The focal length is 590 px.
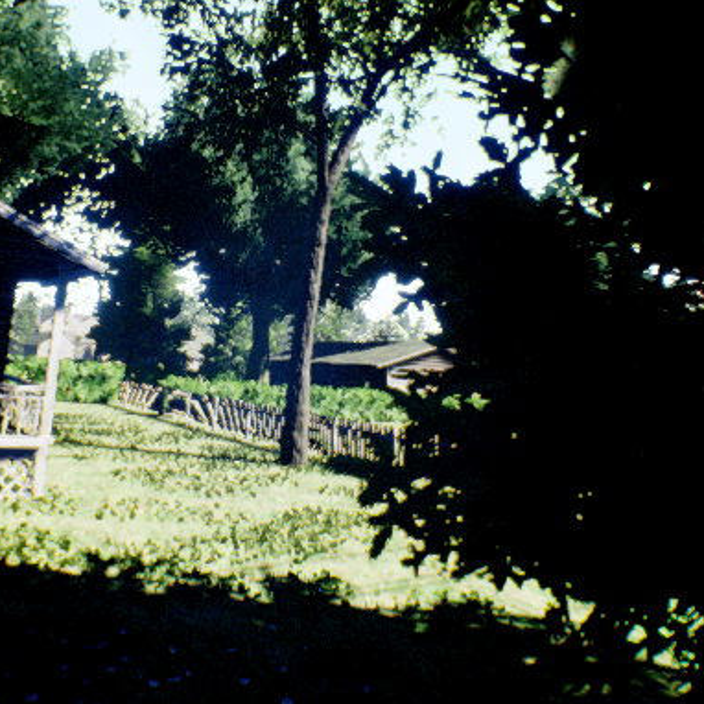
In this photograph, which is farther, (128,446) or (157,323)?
(157,323)

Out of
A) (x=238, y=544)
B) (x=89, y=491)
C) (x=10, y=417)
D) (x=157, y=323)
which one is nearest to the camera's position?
(x=238, y=544)

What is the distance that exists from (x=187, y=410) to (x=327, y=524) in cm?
1674

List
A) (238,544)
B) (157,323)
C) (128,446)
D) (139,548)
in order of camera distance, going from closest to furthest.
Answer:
(139,548) → (238,544) → (128,446) → (157,323)

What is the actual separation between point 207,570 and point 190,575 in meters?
0.45

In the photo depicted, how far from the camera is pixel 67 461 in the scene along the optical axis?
1449 cm

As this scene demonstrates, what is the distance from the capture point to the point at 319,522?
11308mm

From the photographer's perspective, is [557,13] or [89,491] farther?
[89,491]

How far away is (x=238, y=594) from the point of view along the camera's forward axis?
7.46 meters

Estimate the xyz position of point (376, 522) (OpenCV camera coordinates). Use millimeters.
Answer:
(154, 1239, 4613)

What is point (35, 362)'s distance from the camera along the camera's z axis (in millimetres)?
29957

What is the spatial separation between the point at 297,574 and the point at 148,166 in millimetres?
41853

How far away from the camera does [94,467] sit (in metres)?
14.2

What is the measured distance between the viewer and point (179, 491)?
12.7m

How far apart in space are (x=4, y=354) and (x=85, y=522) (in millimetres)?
7364

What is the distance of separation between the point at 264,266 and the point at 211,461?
29404mm

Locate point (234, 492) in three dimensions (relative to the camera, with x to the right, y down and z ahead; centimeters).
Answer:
(-260, 306, 1310)

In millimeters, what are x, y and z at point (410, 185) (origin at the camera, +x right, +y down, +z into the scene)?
(478, -1404, 4960)

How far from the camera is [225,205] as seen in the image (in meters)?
37.5

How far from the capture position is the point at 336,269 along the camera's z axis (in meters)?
44.0

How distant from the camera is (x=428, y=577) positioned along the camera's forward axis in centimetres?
905

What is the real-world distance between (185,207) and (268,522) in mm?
35144

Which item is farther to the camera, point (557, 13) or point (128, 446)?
point (128, 446)
